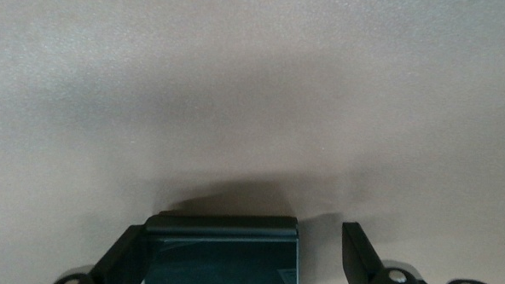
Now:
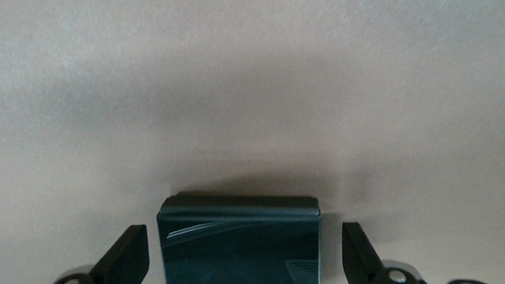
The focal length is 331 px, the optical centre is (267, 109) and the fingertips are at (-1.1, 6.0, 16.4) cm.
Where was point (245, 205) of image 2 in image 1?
[226, 224]
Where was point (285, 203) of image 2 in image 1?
[263, 223]
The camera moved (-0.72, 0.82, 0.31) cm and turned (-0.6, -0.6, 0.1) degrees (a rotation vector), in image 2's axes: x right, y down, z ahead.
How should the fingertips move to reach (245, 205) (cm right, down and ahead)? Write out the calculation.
Same point in image 1: (226, 224)
Lens distortion: small
Without the rotation = (226, 224) rotated by (0.6, 0.6, -0.1) degrees = (230, 220)
Parallax in x = 230 − 245 = -15 px
Pixels from centre = 230 − 267 = -37 px
Depth = (focal length × move right − pixels from centre × move ahead) ÷ parallax = (331 × (-0.72) − (-37) × 0.31) ÷ (-15) = (-238.32 − (-11.47)) ÷ (-15) = -226.85 ÷ (-15) = 15.1 cm
Right of the camera = (x − centre x) × depth ÷ focal length = (245 − 267) × 15.1 ÷ 331 = -1.0 cm
Down from the camera = (y − centre y) × depth ÷ focal length = (205 − 109) × 15.1 ÷ 331 = 4.4 cm
Offset = (right, down, depth) − fingertips = (-1.0, 4.4, 15.1) − (-1.1, 6.0, 16.4) = (0.1, -1.6, -1.3) cm
If I closed now, would that point be between the fingertips? maybe
